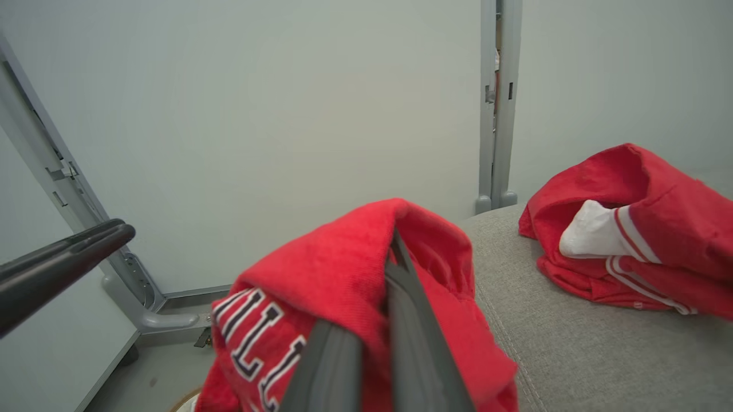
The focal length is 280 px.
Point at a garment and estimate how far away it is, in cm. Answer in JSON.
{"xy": [630, 224], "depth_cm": 20.3}
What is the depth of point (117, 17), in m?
0.499
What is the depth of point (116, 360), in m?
0.619
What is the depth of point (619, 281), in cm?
24.2
